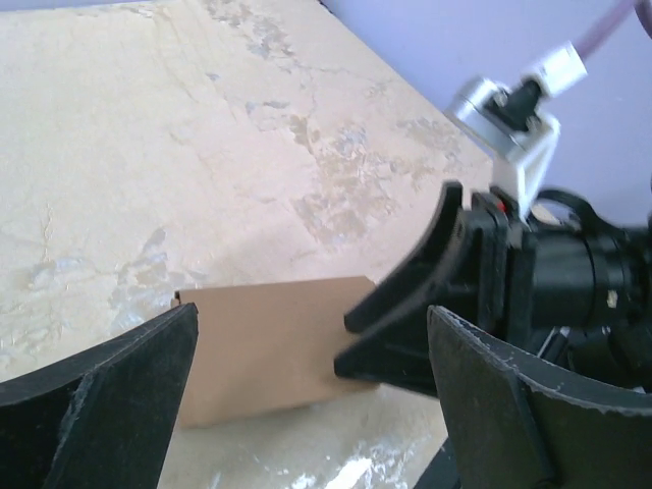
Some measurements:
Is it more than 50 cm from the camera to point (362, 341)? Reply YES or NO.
NO.
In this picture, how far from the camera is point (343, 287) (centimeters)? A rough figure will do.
About 36 cm.
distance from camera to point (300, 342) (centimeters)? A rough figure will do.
About 31 cm.
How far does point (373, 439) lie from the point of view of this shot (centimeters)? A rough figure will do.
About 36 cm.
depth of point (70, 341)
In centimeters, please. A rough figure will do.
About 31 cm.
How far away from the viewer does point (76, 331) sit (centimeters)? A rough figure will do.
About 32 cm.
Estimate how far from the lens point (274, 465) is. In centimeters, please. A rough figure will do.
About 32 cm.
